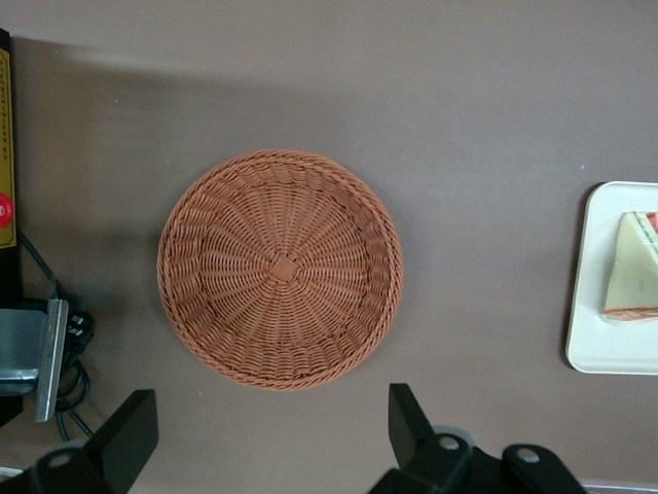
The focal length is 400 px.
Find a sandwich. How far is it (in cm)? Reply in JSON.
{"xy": [637, 270], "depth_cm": 53.8}
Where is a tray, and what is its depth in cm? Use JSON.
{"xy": [601, 345], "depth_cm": 55.7}
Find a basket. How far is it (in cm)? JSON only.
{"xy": [280, 270], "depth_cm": 52.1}
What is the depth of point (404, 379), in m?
0.559
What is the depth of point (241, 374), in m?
0.500
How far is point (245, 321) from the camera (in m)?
0.532
